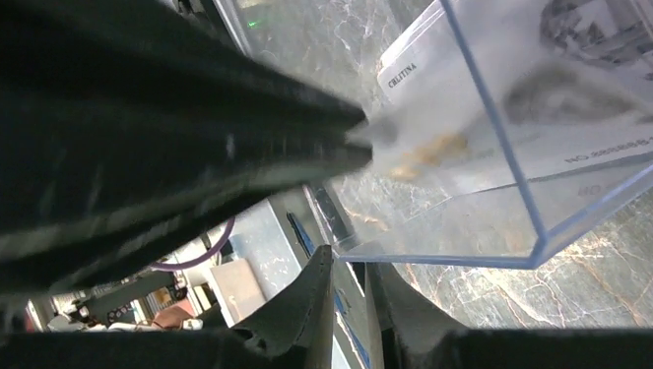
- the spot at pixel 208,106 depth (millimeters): 80
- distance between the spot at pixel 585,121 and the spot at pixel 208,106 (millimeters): 97
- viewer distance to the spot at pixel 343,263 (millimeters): 323
